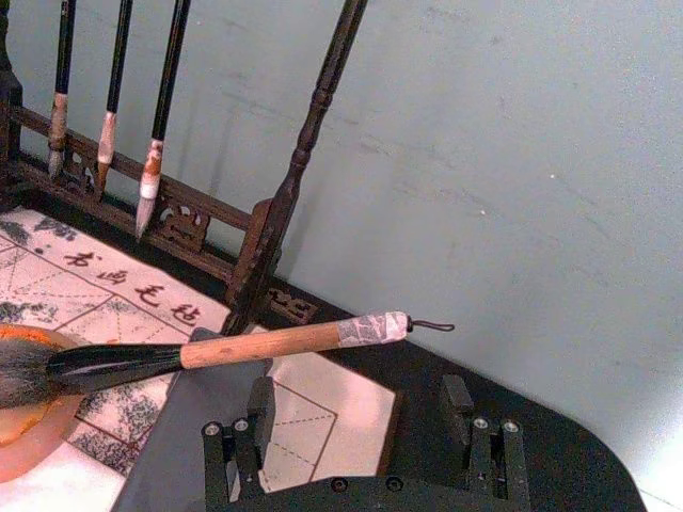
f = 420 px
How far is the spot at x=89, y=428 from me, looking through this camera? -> About 0.241 metres.
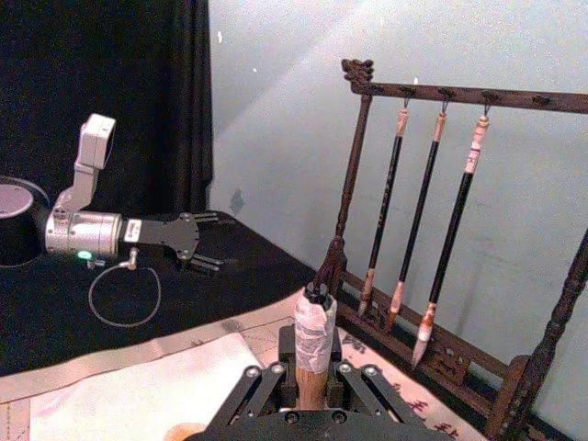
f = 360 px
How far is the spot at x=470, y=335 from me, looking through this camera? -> About 0.486 metres.
